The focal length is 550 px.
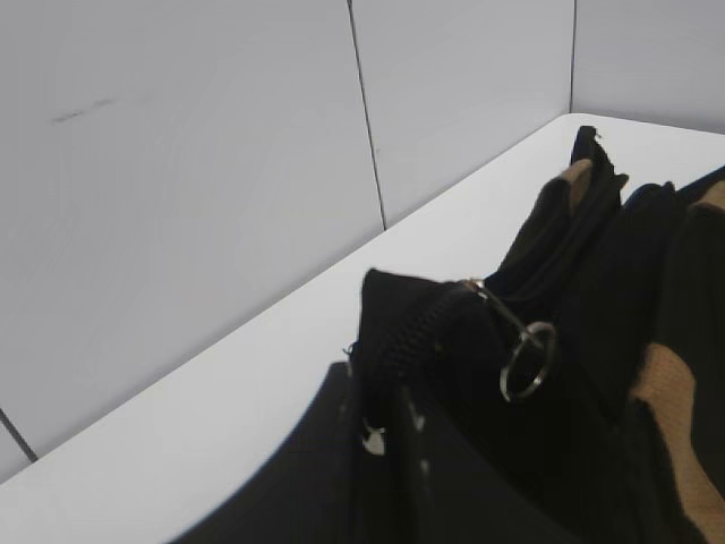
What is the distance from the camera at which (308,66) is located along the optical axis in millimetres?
487

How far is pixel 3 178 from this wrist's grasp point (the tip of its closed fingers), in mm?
342

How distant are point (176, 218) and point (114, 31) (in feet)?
0.465

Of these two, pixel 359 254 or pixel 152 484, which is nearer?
pixel 152 484

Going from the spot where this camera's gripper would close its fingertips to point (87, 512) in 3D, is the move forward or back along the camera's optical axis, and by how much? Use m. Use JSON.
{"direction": "forward", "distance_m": 0.253}

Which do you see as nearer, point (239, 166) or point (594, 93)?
point (239, 166)

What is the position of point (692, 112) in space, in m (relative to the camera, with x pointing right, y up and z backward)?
(0.413, 0.182, -0.709)

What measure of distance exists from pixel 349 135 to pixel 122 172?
0.714ft

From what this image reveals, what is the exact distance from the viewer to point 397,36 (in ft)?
1.783

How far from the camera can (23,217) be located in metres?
0.373

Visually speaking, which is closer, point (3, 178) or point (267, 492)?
point (267, 492)

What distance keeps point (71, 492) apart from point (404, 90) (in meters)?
0.454

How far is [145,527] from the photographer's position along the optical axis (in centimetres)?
35.9

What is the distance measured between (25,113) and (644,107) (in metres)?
0.710

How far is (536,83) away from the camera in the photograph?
2.406 ft

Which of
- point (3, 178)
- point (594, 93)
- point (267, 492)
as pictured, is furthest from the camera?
point (594, 93)

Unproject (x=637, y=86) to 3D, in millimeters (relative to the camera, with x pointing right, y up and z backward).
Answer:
(356, 223, -736)

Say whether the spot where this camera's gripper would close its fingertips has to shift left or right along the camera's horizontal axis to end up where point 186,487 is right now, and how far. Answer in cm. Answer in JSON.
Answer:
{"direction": "left", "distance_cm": 12.3}

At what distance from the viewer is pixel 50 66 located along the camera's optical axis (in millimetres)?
356

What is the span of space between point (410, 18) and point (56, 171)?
35.1 centimetres

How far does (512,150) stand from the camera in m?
0.709

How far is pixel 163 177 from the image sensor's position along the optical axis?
431 millimetres

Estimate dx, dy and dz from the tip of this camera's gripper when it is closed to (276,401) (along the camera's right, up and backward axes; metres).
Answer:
(-0.073, -0.083, -0.323)

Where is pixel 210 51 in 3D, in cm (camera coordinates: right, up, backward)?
(-11.8, 15.5, -42.4)

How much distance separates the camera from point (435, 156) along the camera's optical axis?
643mm

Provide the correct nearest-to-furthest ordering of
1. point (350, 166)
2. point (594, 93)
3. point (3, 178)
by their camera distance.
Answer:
point (3, 178)
point (350, 166)
point (594, 93)
